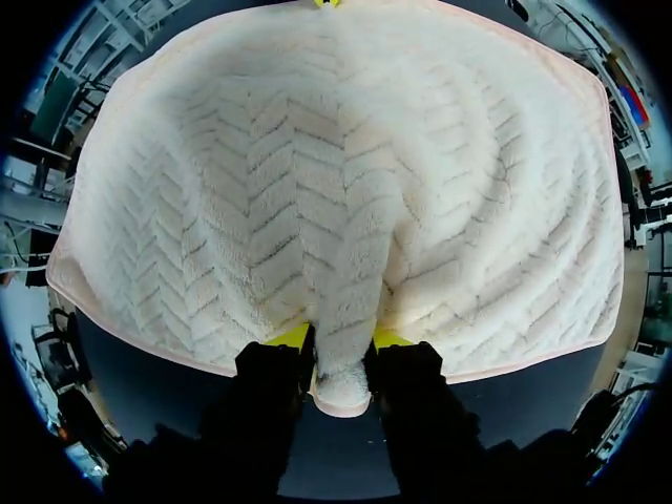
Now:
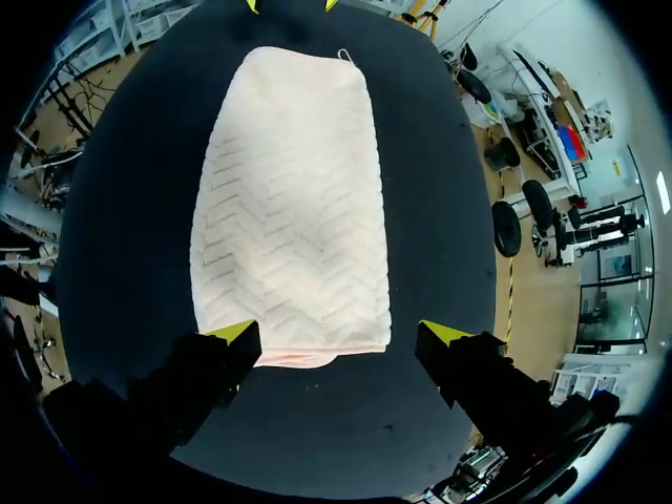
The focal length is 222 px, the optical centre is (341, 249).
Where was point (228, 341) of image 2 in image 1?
on the gripper
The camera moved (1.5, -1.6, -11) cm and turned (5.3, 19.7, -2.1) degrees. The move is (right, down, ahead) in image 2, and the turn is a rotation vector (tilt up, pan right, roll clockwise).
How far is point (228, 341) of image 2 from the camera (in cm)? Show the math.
In image 1: it moves with the camera, so can't triangulate
Depth ≈ 7.4 cm
